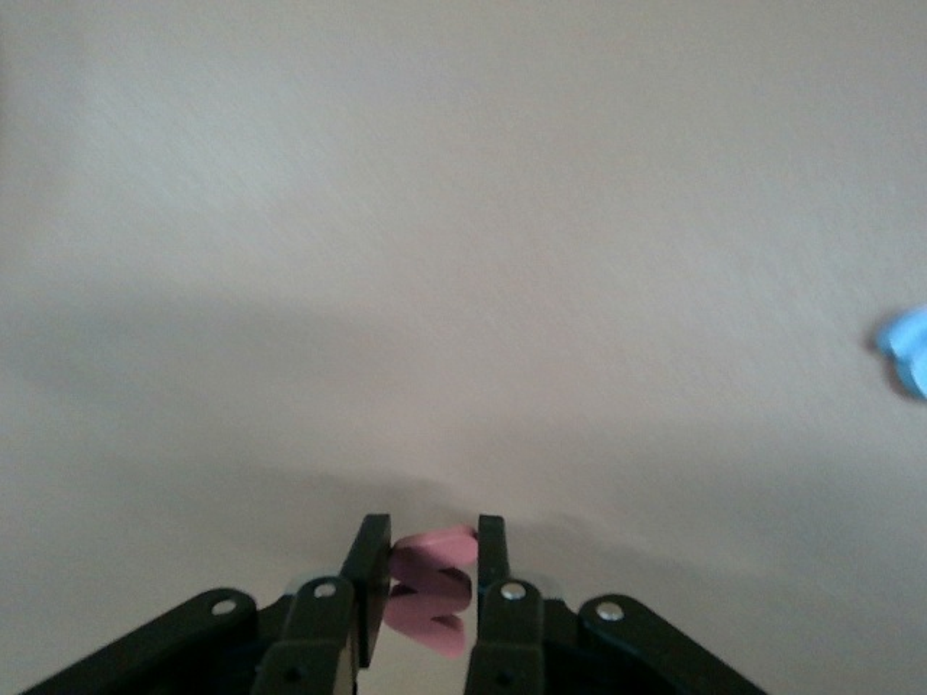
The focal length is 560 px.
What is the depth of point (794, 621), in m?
0.19
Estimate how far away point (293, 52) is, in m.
0.19
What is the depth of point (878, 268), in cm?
18.5
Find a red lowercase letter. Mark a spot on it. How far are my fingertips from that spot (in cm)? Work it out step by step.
Where the fingertips would meet: at (432, 565), depth ≈ 16.4 cm
Red lowercase letter: at (432, 594), depth ≈ 15.4 cm
Ahead = object depth − fingertip depth = 15.4 − 16.4 = -1.0 cm
Right of the fingertips ≈ 0.0 cm
Down from the fingertips ≈ 0.4 cm
Total distance = √(ahead² + right² + down²) = √((-1.0)² + 0.0² + 0.4²) = 1.1 cm
